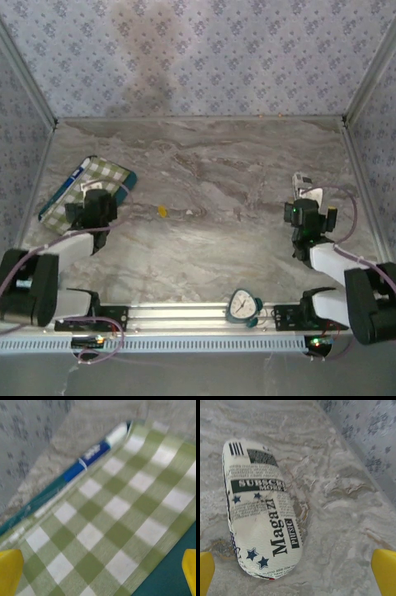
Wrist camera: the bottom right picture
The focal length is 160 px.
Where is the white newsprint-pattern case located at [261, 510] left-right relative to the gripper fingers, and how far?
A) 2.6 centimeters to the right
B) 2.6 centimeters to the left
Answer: B) 2.6 centimeters to the left
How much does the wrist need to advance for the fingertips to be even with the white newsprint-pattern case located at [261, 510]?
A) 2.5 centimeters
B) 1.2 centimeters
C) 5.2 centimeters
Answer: C) 5.2 centimeters
